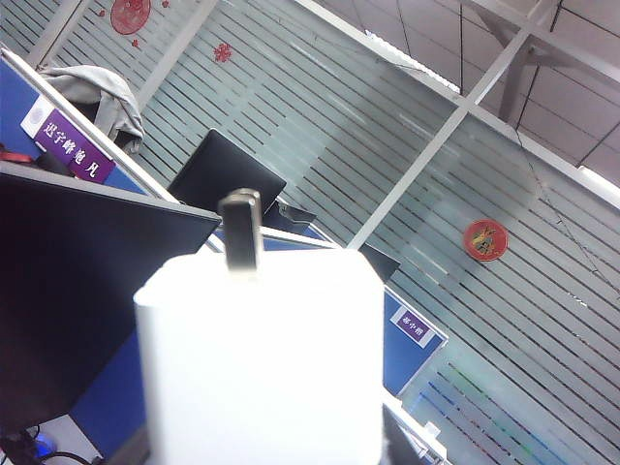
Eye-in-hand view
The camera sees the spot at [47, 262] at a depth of 0.382m.
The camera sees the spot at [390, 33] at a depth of 3.387m.
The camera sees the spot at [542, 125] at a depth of 2.790m.
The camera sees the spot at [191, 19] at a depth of 2.105m.
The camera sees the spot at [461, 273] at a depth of 1.638m.
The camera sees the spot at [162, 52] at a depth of 2.132m.
